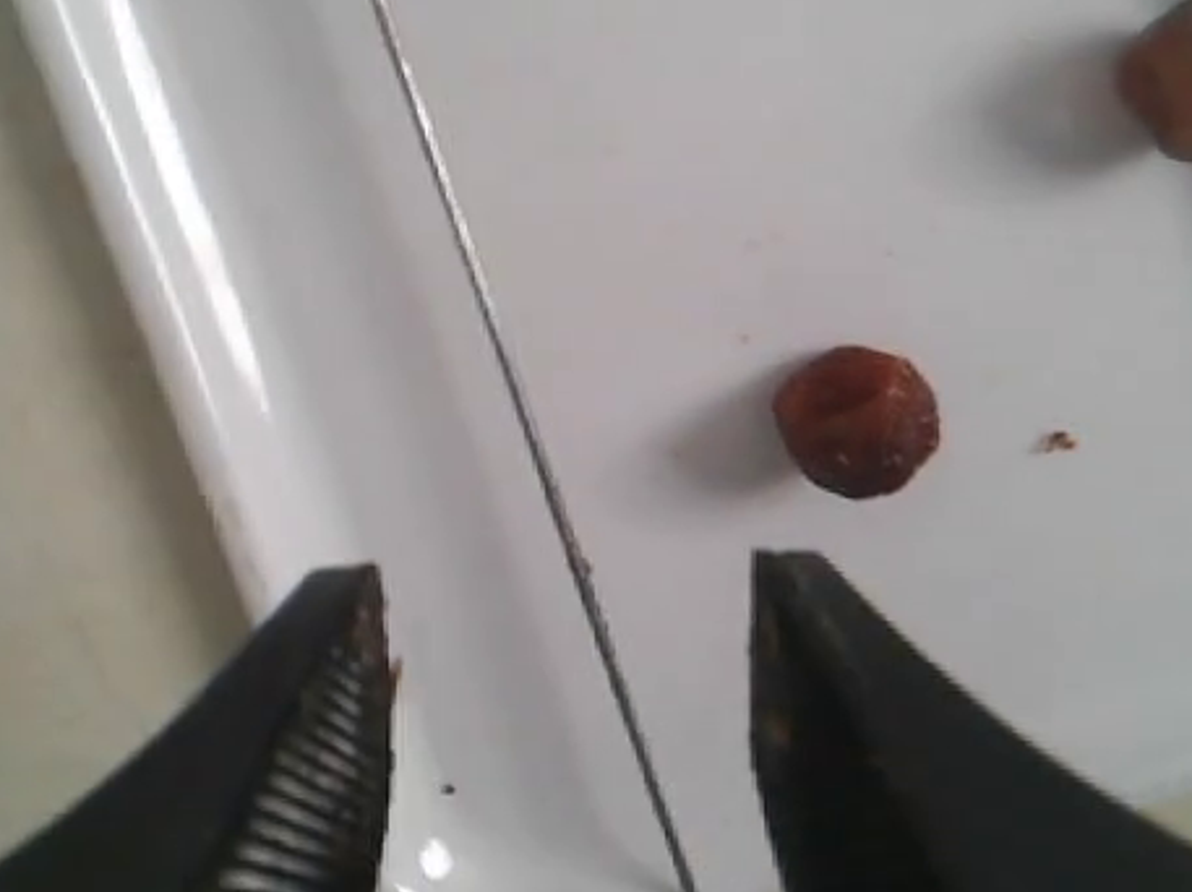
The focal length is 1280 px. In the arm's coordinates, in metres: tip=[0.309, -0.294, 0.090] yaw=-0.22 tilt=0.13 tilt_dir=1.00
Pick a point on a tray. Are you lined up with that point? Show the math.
Tray: pixel (765, 19)
Going straight down, the gripper lands at: (530, 364)
Offset right in the image: about 0.039 m
Offset up in the image: about 0.057 m
Image right, in the arm's axes = (cos(yaw), sin(yaw)) = (cos(-0.22), sin(-0.22)) = (0.976, -0.218)
Image up, in the arm's axes = (-sin(yaw), cos(yaw)) = (0.218, 0.976)
Move = offset right * image right + offset up * image up = 0.039 * (0.976, -0.218) + 0.057 * (0.218, 0.976) = (0.050, 0.047) m
New position = tip + move = (0.309, -0.294) + (0.050, 0.047) = (0.359, -0.247) m
Length of the move = sqrt(0.050^2 + 0.047^2) = 0.069 m
Lined up (within 0.02 m)? 0.069 >= 0.02, so no
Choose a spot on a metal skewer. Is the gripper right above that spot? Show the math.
Metal skewer: pixel (580, 564)
Going straight down, the gripper lands at: (530, 364)
Offset right in the image: about 0.009 m
Offset up in the image: about -0.035 m
Image right, in the arm's axes = (cos(yaw), sin(yaw)) = (cos(-0.22), sin(-0.22)) = (0.976, -0.218)
Image up, in the arm's axes = (-sin(yaw), cos(yaw)) = (0.218, 0.976)
Move = offset right * image right + offset up * image up = 0.009 * (0.976, -0.218) + (-0.035) * (0.218, 0.976) = (0.001, -0.036) m
New position = tip + move = (0.309, -0.294) + (0.001, -0.036) = (0.310, -0.330) m
Length of the move = sqrt(0.001^2 + (-0.036)^2) = 0.036 m
Lined up (within 0.02 m)? 0.036 >= 0.02, so no
